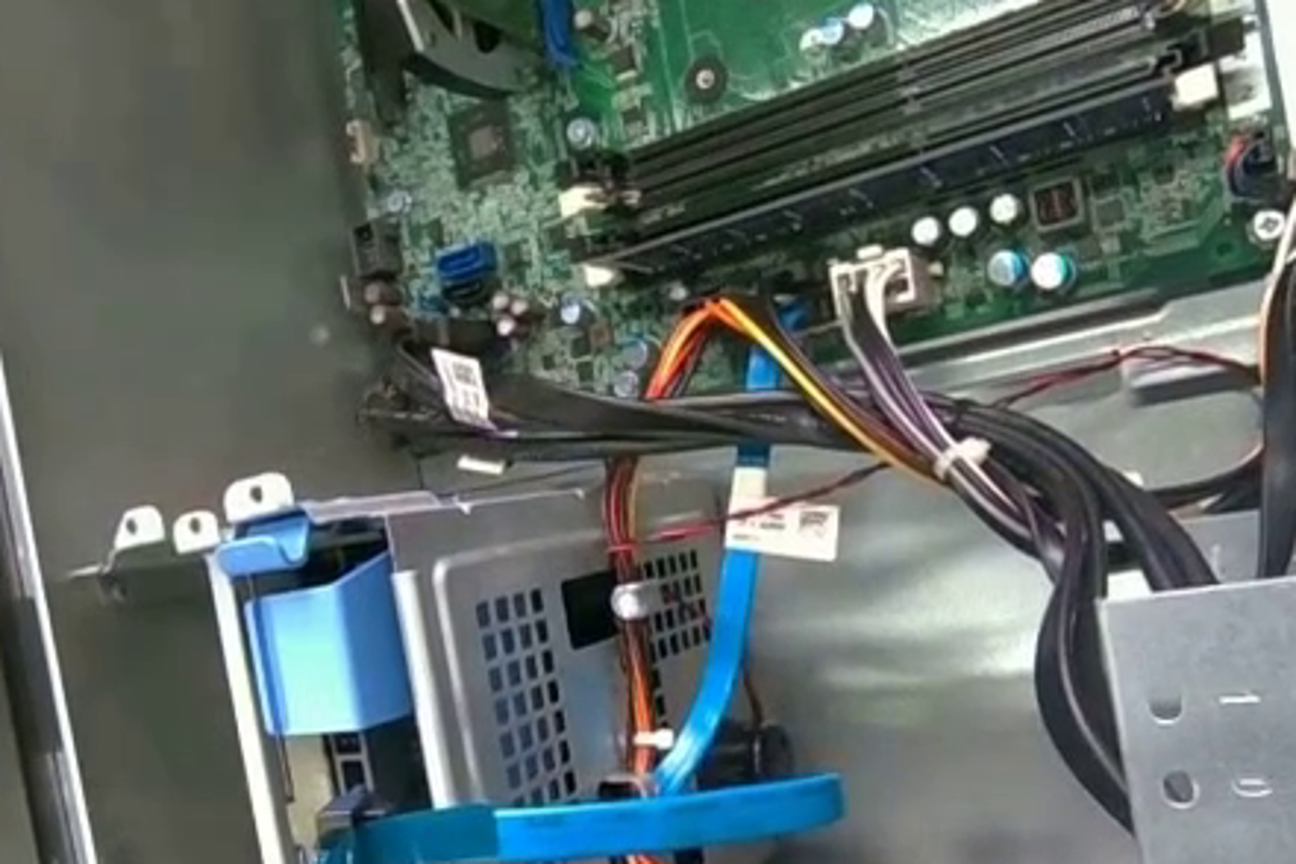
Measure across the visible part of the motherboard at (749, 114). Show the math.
Physical span: about 25.6 cm
Edge pixels: (348, 114), (1279, 114)
Span in pixels = 1279 - 348 = 931 px
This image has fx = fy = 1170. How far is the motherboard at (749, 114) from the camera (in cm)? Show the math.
Depth = focal length * physical span / span in pixels = 1170 * 25.6 / 931 = 32.2 cm
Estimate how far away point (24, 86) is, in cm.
25.4
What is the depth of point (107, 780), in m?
0.247
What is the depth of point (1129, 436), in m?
0.274
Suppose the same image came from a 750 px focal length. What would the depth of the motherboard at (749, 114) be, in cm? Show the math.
Depth = focal length * physical span / span in pixels = 750 * 25.6 / 931 = 20.6 cm
